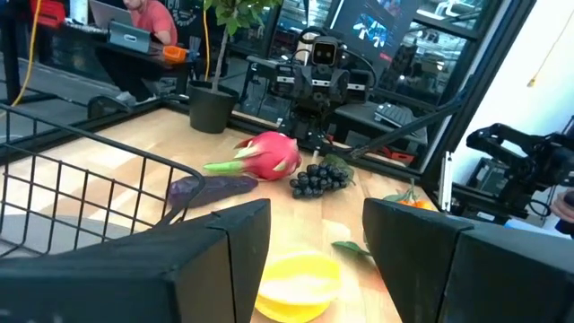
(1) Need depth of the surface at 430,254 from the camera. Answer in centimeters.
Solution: 6.9
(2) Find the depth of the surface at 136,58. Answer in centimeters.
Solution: 237.7
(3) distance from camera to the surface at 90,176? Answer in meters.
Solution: 0.446
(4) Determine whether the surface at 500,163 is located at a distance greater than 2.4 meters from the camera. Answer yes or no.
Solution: No
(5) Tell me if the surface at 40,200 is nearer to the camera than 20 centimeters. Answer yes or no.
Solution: No
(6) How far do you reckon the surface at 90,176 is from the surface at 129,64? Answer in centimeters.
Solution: 235.6
